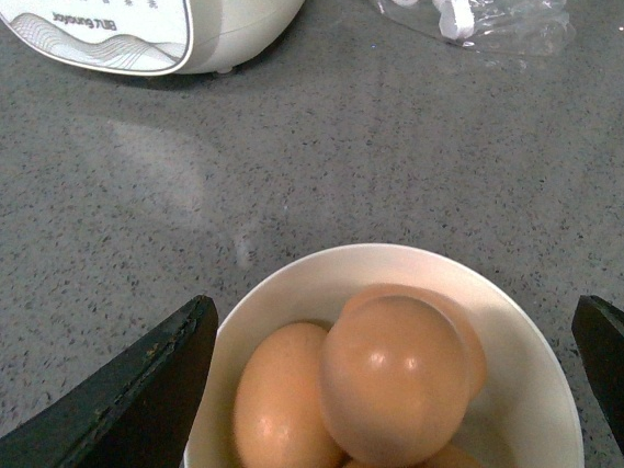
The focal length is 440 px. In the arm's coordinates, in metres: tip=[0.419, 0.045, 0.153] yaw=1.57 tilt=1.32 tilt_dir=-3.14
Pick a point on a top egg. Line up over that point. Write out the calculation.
Top egg: at (383, 391)
Going straight down, the gripper lands at: (385, 324)
Offset right in the picture ≈ -0.001 m
Offset up in the picture ≈ -0.013 m
Picture right, in the arm's axes = (cos(yaw), sin(yaw)) = (cos(1.57), sin(1.57)) = (0.001, 1.000)
Picture up, in the arm's axes = (-sin(yaw), cos(yaw)) = (-1.000, 0.001)
Move = offset right * picture right + offset up * picture up = -0.001 * (0.001, 1.000) + (-0.013) * (-1.000, 0.001) = (0.013, -0.001) m
Goal = tip + move = (0.419, 0.045) + (0.013, -0.001) = (0.432, 0.044) m
Length of the move = sqrt(0.013^2 + (-0.001)^2) = 0.013 m
Lined up already (within 0.02 m)? 0.013 < 0.02, so yes
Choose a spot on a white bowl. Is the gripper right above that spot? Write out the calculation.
White bowl: at (318, 276)
Going straight down, the gripper lands at: (385, 324)
Offset right in the picture ≈ -0.022 m
Offset up in the picture ≈ 0.044 m
Picture right, in the arm's axes = (cos(yaw), sin(yaw)) = (cos(1.57), sin(1.57)) = (0.001, 1.000)
Picture up, in the arm's axes = (-sin(yaw), cos(yaw)) = (-1.000, 0.001)
Move = offset right * picture right + offset up * picture up = -0.022 * (0.001, 1.000) + 0.044 * (-1.000, 0.001) = (-0.044, -0.022) m
Goal = tip + move = (0.419, 0.045) + (-0.044, -0.022) = (0.375, 0.023) m
Length of the move = sqrt((-0.044)^2 + (-0.022)^2) = 0.049 m
Lined up (within 0.02 m)? 0.049 >= 0.02, so no
